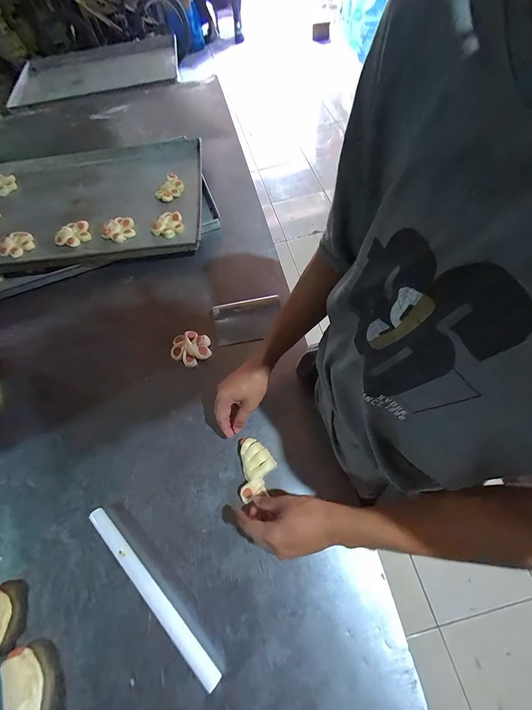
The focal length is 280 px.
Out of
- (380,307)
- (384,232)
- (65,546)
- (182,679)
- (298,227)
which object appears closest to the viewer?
(384,232)

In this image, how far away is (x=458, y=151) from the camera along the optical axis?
182mm

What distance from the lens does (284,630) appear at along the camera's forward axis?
0.39 m

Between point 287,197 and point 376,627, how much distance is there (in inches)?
89.80

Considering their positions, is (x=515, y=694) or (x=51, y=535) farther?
(x=515, y=694)

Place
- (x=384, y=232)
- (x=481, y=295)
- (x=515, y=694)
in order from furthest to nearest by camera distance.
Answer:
1. (x=515, y=694)
2. (x=384, y=232)
3. (x=481, y=295)

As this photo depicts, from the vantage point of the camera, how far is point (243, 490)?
0.46 metres

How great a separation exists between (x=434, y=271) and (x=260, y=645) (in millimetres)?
522

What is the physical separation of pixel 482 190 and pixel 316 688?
0.58 metres

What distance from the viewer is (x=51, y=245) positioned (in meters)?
0.71

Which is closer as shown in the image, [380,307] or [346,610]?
[380,307]

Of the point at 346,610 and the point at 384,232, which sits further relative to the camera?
the point at 346,610

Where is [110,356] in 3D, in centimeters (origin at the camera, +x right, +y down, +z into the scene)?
(-37.4, 0.4, 66.6)

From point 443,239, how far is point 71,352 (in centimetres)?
71.4

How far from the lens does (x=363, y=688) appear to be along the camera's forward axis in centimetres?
36.7

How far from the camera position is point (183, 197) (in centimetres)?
77.4

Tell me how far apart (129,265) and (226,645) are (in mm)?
770

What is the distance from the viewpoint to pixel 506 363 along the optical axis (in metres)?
0.18

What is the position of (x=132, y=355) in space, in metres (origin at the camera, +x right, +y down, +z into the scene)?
(-0.330, 0.002, 0.687)

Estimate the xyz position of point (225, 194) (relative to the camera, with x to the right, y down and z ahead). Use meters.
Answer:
(-0.119, -0.474, 0.821)

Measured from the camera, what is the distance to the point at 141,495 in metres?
0.49

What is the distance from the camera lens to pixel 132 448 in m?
0.53

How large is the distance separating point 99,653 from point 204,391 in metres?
0.41
